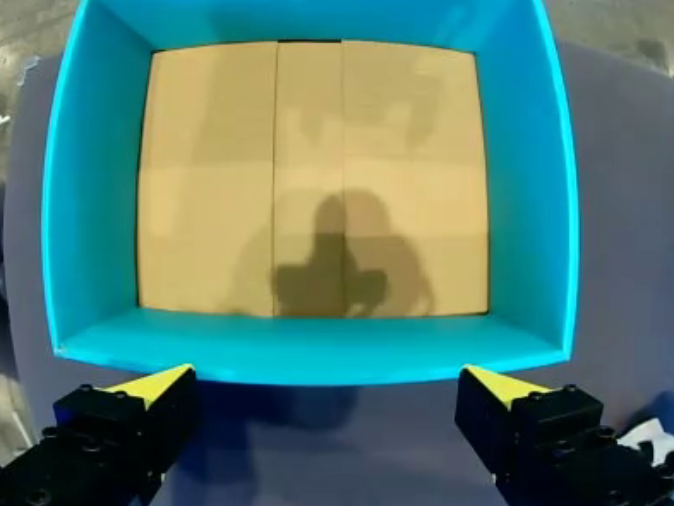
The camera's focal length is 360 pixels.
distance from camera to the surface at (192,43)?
around 31.6 centimetres
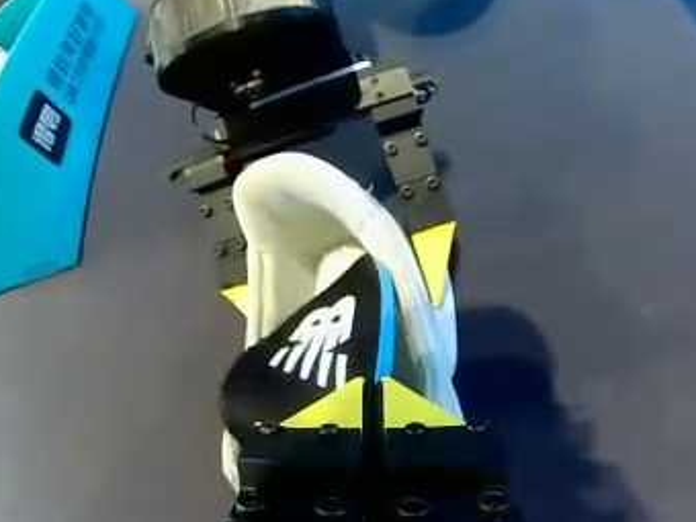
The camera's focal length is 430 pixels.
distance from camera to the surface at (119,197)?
around 34.1 centimetres
